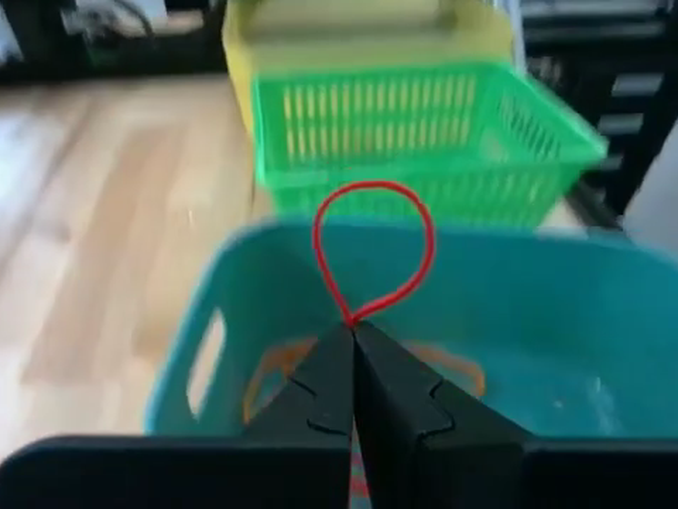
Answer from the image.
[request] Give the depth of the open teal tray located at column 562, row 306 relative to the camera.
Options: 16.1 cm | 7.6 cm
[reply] 16.1 cm
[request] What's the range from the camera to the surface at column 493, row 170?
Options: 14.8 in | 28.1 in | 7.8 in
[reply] 7.8 in
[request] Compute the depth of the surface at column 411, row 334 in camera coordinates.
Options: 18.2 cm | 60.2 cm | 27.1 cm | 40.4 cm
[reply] 18.2 cm
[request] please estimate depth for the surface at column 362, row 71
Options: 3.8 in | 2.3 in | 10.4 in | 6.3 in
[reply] 10.4 in
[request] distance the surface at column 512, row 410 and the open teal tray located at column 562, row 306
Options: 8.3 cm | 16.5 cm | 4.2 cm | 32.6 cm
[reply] 4.2 cm
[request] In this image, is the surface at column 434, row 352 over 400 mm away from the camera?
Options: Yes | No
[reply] No
